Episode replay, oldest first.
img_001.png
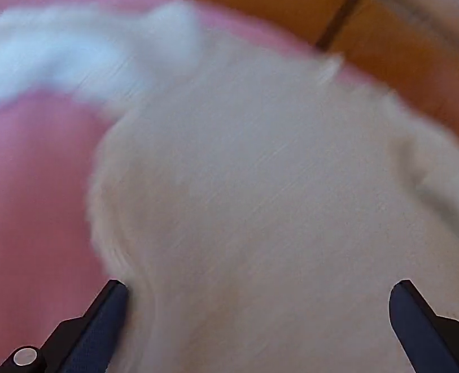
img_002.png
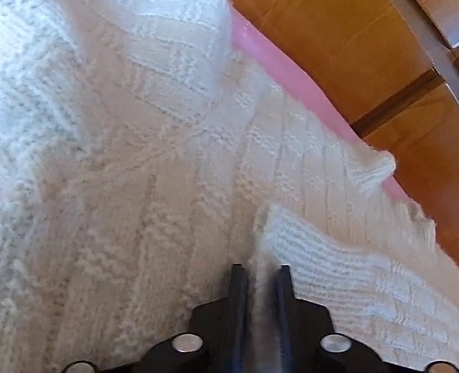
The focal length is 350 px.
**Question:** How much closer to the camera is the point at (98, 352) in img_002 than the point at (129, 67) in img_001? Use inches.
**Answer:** 6.5 inches

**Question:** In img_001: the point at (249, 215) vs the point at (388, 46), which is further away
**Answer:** the point at (388, 46)

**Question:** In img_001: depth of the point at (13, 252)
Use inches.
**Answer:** ~5.9 inches

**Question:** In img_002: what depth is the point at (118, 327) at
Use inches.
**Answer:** ~3.3 inches

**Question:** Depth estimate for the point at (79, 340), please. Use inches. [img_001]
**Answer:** ~3.1 inches

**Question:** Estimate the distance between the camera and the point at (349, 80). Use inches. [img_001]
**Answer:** ~16.1 inches

